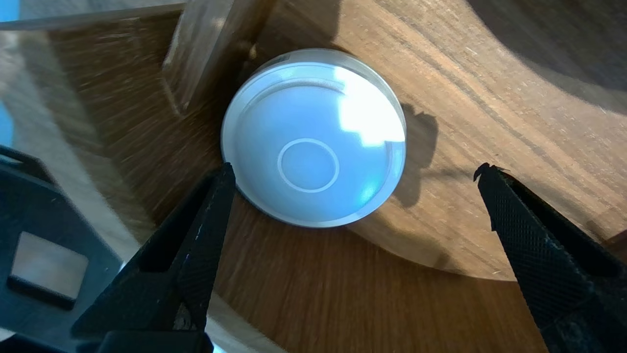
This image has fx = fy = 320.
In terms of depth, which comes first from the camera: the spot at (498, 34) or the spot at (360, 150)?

The spot at (360, 150).

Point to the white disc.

(313, 139)

